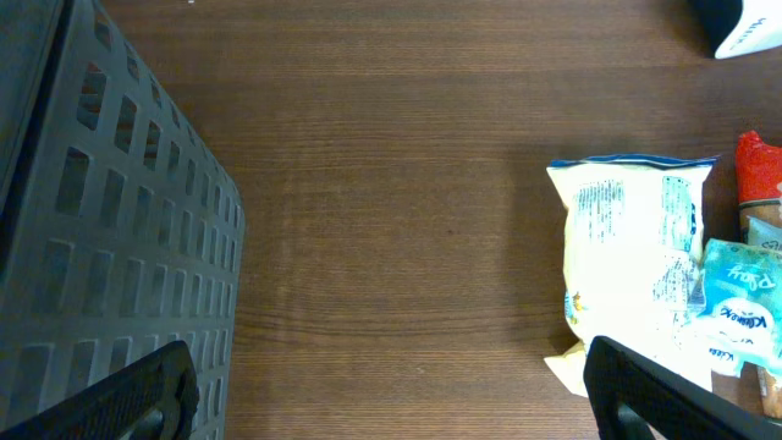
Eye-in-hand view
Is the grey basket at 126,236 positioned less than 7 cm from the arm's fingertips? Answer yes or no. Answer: No
